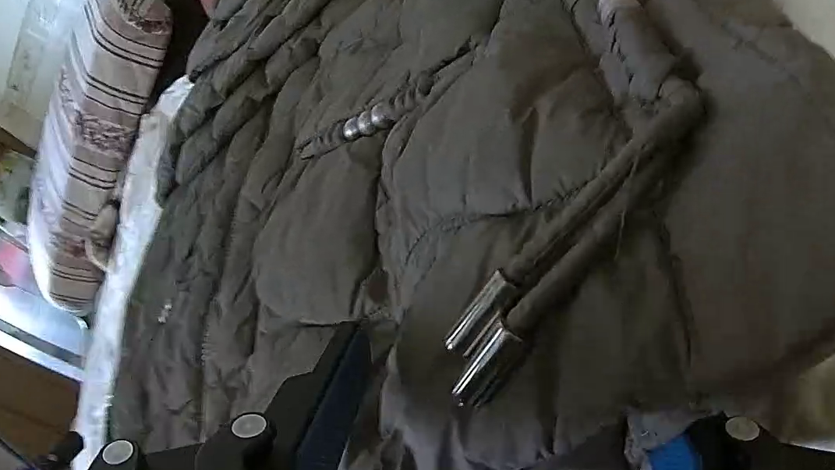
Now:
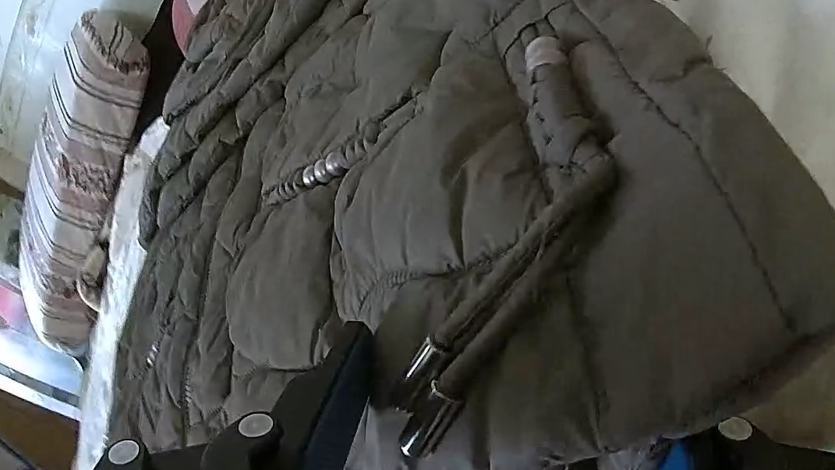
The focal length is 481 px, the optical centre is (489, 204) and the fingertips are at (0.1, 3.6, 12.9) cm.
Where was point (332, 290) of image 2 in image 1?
[377, 242]
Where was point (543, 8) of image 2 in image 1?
out of view
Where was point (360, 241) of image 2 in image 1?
[412, 189]
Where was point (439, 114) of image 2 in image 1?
[506, 57]
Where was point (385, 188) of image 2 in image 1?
[442, 135]
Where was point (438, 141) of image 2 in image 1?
[506, 82]
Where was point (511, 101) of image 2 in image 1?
[581, 50]
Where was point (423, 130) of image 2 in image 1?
[485, 77]
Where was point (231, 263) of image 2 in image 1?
[259, 217]
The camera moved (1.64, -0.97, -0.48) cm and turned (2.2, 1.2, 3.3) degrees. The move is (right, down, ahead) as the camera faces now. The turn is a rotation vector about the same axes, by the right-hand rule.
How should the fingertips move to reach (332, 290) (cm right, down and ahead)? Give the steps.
Same point in image 1: (377, 242)
Lens distortion: too large to triangulate
Depth: about 16.7 cm
Right of the camera: about -5.7 cm
Down from the camera: about 3.1 cm
From the fingertips = (right, down, depth) - fingertips = (-5.7, 3.1, 16.7) - (0.1, 3.6, 12.9) = (-5.8, -0.5, 3.8) cm
Between the fingers? no
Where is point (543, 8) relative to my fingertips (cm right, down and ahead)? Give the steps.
Same point in image 1: out of view, so can't triangulate
Depth: about 14.9 cm
Right of the camera: about 1.8 cm
Down from the camera: about -6.5 cm
From the fingertips = (right, down, depth) - fingertips = (1.8, -6.5, 14.9) - (0.1, 3.6, 12.9) = (1.7, -10.1, 2.0) cm
Between the fingers? no
